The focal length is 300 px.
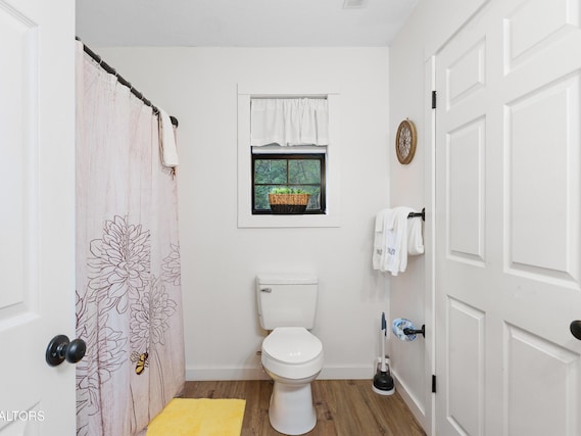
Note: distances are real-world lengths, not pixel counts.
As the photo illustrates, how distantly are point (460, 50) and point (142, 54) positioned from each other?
1.97 meters

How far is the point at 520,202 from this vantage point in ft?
3.42

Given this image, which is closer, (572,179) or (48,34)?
(48,34)

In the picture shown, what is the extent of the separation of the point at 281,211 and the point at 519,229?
1360 millimetres

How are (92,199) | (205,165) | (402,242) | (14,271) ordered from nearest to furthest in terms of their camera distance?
1. (14,271)
2. (92,199)
3. (402,242)
4. (205,165)

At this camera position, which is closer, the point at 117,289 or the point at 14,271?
the point at 14,271

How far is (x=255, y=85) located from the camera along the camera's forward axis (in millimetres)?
2103

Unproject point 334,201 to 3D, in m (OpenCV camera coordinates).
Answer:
(0.31, -0.12, 2.13)

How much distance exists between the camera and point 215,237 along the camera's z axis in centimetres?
210

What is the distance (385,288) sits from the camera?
215 cm

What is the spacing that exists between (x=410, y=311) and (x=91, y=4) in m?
2.55

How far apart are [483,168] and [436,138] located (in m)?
0.40

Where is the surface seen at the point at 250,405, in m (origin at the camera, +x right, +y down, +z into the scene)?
(-0.25, 1.15, 1.82)

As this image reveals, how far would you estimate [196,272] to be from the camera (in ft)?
6.86

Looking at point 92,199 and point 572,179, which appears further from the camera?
point 92,199

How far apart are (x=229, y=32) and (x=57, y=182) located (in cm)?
169

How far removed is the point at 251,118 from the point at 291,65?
0.46m

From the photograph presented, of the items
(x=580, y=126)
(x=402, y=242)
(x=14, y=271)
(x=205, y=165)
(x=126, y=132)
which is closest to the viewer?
(x=14, y=271)

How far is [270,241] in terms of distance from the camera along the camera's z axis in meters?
2.12

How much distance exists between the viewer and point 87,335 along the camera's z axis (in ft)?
3.83

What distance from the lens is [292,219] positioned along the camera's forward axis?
2.11m

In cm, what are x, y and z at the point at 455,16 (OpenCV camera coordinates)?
(73, -89, 136)

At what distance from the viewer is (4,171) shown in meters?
0.55
